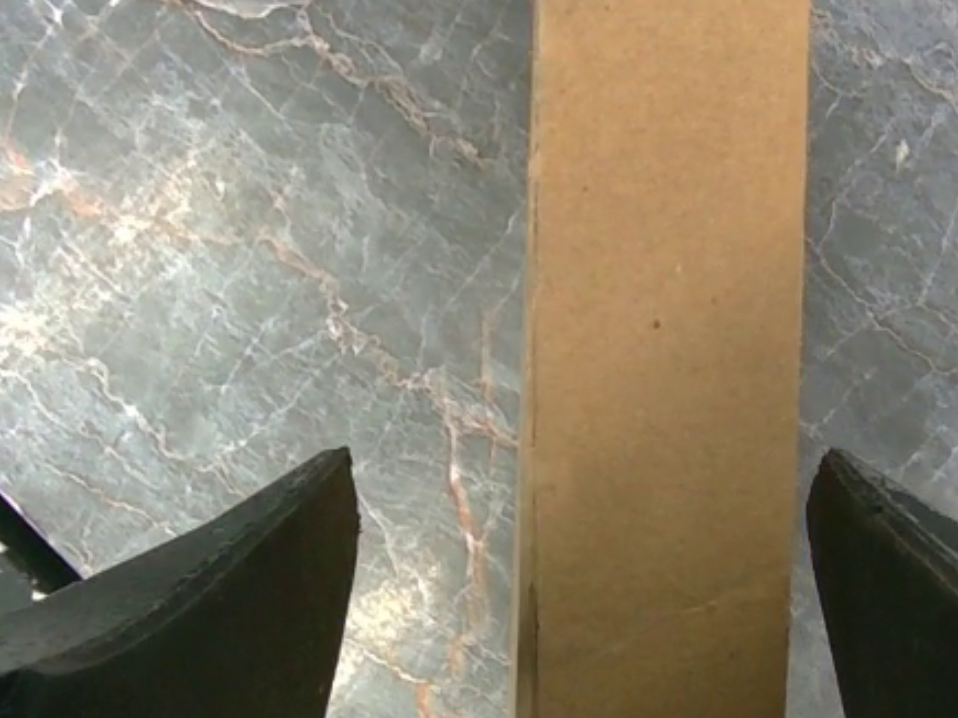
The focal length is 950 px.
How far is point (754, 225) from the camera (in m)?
0.104
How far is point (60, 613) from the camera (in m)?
0.084
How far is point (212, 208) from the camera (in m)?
0.228
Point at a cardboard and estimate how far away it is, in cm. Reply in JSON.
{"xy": [670, 12], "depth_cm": 10.2}
